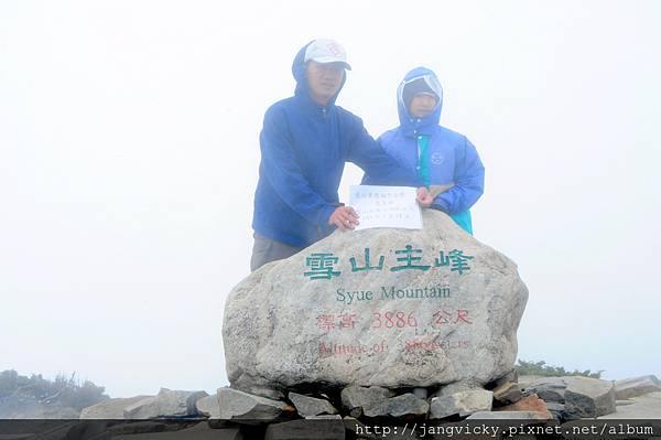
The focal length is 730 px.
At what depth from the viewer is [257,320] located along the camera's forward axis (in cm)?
562

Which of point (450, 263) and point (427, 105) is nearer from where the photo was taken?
point (450, 263)

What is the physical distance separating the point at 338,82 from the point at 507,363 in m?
2.75

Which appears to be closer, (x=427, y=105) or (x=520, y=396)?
(x=520, y=396)

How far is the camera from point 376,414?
5211 mm

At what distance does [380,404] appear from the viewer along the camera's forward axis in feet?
17.2

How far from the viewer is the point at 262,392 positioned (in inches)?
218

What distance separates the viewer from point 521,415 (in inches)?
190

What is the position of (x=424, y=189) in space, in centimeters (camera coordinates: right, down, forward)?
(80, -26, 624)

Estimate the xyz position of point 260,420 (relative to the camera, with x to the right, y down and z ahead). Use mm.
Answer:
(-493, 1414, 5180)

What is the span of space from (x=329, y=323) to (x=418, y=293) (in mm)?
714

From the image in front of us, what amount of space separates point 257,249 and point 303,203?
2.32ft

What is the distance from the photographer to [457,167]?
6855mm

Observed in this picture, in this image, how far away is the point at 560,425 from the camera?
491 cm

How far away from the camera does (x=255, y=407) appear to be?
5.21 metres

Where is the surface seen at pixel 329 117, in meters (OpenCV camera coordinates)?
(0.00, -0.90, 6.46)

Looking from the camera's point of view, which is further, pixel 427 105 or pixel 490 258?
pixel 427 105

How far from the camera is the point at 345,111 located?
21.6ft

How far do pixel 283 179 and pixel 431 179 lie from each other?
1520 mm

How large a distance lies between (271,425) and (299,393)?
20.5 inches

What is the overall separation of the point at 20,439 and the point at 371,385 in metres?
2.58
